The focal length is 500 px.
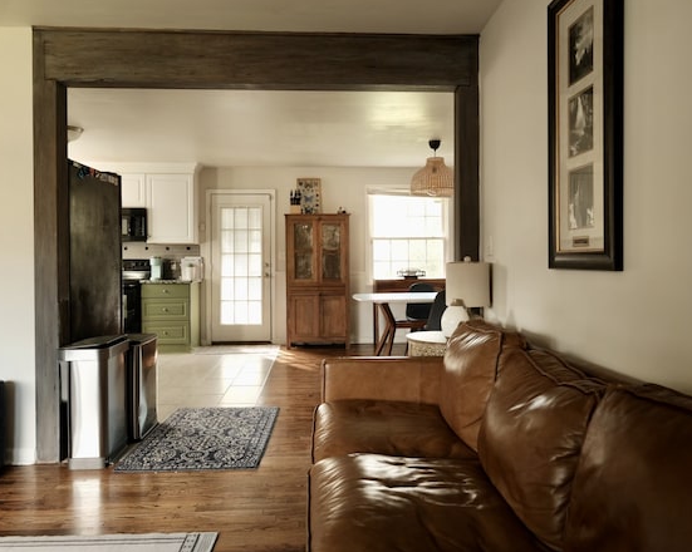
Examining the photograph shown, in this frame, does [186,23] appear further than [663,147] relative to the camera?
Yes

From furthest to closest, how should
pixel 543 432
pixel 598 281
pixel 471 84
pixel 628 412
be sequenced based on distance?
pixel 471 84 → pixel 598 281 → pixel 543 432 → pixel 628 412

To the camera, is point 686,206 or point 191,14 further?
point 191,14

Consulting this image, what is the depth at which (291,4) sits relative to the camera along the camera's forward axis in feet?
8.51

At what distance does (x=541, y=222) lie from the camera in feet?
7.22

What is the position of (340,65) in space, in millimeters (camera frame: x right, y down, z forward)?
(-30, -1251, 2961)

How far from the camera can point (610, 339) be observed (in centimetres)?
167

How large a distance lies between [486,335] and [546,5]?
1412 mm

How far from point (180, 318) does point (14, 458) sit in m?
3.66

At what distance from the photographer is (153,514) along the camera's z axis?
2.24m

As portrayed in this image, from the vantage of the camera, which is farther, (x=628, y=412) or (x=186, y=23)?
(x=186, y=23)

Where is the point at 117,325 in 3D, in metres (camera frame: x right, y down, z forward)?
(-1.66, 0.36, 3.62)

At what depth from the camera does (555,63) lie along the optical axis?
1990mm

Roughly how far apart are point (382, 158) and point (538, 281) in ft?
14.4

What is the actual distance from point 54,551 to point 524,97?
280 centimetres

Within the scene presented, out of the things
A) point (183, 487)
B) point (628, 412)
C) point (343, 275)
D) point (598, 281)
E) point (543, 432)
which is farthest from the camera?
point (343, 275)

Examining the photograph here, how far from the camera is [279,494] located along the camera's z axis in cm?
243

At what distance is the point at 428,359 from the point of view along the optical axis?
2.50 metres

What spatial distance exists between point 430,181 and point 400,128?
2.23 ft

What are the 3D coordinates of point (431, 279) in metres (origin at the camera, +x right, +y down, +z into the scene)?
(1.17, 0.04, 6.83)

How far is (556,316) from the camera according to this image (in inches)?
81.6

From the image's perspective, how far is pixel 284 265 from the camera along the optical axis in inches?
273

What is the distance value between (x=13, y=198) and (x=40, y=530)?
70.5 inches
